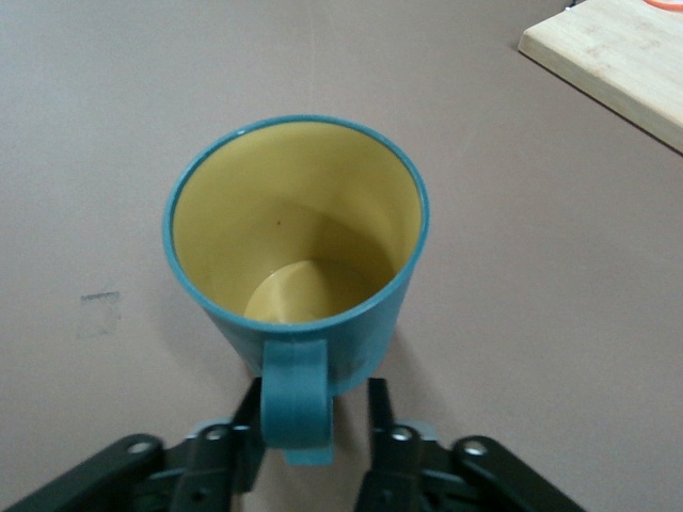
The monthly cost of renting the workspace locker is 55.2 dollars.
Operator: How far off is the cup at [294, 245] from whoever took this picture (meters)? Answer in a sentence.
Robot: The depth is 0.208 meters.
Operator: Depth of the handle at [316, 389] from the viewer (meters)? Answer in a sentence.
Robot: That's 0.105 meters.
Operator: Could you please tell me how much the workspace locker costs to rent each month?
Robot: The workspace locker costs 55.2 dollars each month.
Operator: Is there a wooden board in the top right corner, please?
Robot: Yes, there is.
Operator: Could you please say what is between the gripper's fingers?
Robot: The mug's handle
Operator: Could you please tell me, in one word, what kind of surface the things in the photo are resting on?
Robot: Table
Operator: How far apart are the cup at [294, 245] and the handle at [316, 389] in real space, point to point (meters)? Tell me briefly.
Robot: 0.113 meters
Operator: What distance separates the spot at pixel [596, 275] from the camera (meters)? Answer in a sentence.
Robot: It's 0.226 meters away.
